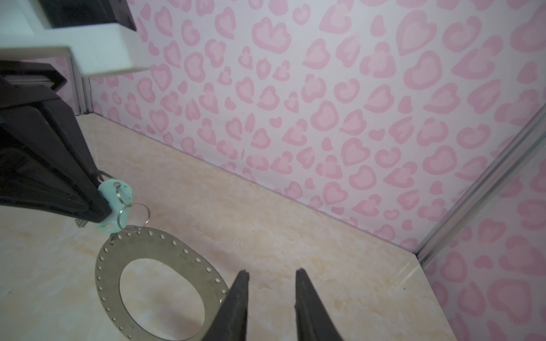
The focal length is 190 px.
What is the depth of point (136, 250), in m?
0.18
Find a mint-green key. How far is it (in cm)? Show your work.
Position in the image: (115, 195)
Edge pixels: (112, 233), (116, 179)
Span in the image = √((116 − 112)² + (233 − 179)²) = 54 px
Real span ≈ 4.4 cm
Depth = focal length × real span / span in the image = 190 × 4.4 / 54 = 15.5 cm
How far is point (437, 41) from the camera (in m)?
0.40
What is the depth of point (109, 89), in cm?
64.5
